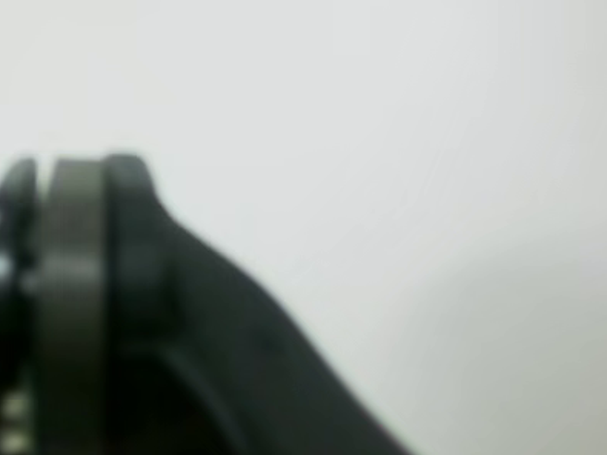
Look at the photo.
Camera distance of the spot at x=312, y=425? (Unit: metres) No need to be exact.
0.07 metres
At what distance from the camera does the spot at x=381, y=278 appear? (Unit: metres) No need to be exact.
0.16 metres
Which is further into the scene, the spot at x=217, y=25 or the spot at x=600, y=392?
the spot at x=217, y=25
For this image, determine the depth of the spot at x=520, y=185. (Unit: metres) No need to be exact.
0.16 metres
